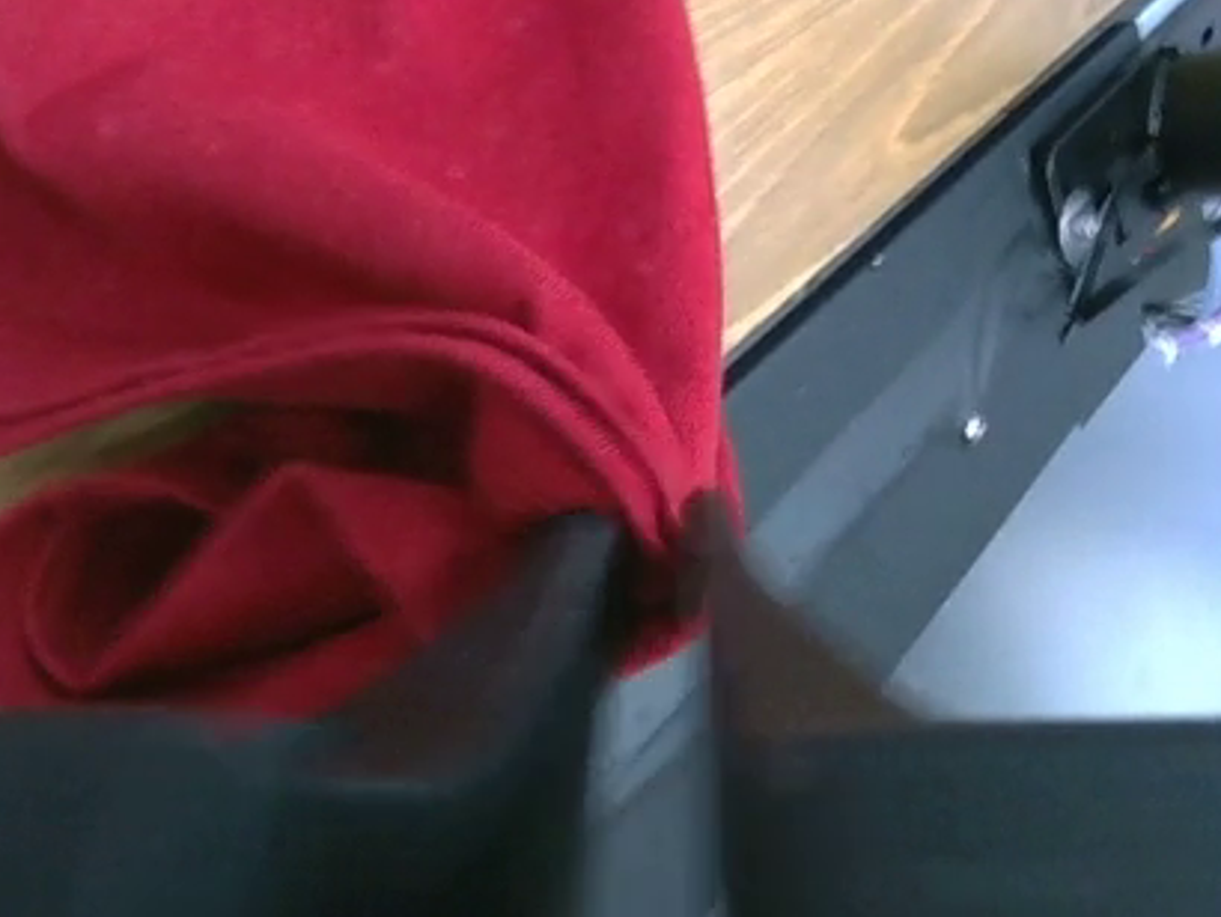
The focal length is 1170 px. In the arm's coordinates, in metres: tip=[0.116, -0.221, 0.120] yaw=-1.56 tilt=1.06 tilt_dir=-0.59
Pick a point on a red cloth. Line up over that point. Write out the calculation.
Red cloth: at (218, 43)
Where the gripper would land: (439, 468)
Offset right in the picture ≈ -0.015 m
Offset up in the picture ≈ 0.070 m
Picture right, in the arm's axes = (cos(yaw), sin(yaw)) = (cos(-1.56), sin(-1.56)) = (0.011, -1.000)
Picture up, in the arm's axes = (-sin(yaw), cos(yaw)) = (1.000, 0.011)
Move = offset right × picture right + offset up × picture up = -0.015 × (0.011, -1.000) + 0.070 × (1.000, 0.011) = (0.070, 0.016) m
New position = tip + move = (0.116, -0.221) + (0.070, 0.016) = (0.186, -0.205) m
Distance to move = √(0.070² + 0.016²) = 0.072 m
Lined up to begin with (within 0.02 m)? 0.072 ≥ 0.02, so no
